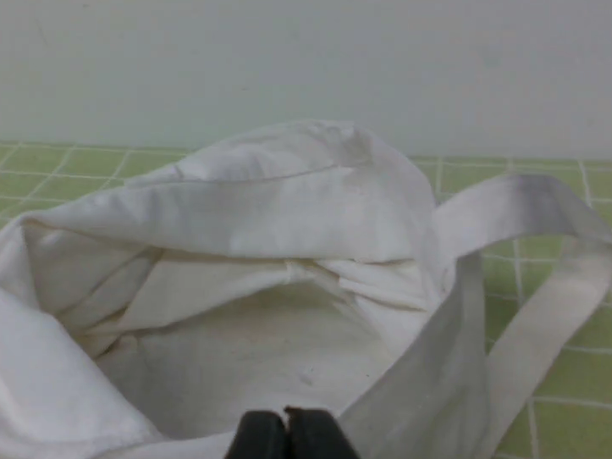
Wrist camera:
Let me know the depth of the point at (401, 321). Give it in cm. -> around 38.3 centimetres
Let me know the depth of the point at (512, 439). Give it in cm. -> around 33.9 centimetres
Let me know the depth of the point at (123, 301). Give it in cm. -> around 37.6 centimetres
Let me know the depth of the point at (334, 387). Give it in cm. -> around 35.7 centimetres
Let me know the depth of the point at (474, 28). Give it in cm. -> around 53.7 centimetres
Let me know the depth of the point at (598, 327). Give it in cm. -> around 42.0 centimetres
